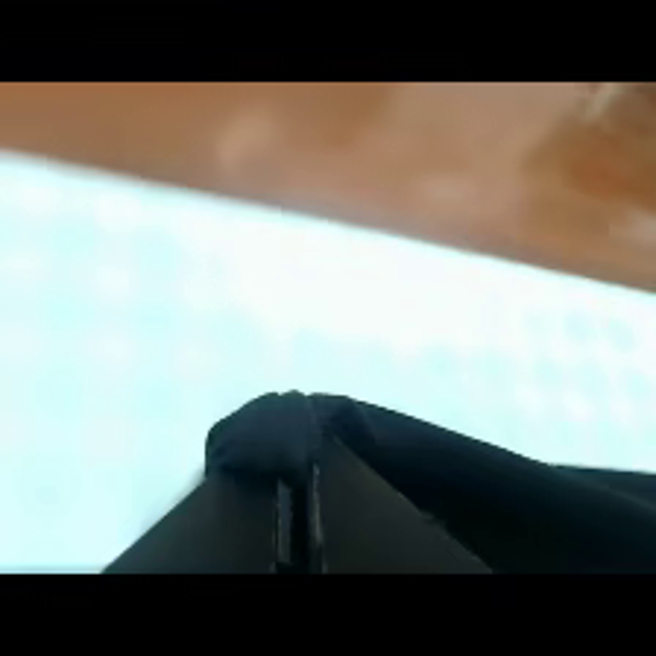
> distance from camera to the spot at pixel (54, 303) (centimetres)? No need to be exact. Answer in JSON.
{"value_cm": 59}
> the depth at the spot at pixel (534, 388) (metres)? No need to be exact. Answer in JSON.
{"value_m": 0.81}
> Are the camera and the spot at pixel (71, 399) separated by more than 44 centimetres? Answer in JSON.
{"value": true}
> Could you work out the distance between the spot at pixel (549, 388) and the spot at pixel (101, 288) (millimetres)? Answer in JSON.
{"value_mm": 515}
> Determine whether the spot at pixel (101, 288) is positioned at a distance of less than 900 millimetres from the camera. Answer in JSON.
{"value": true}
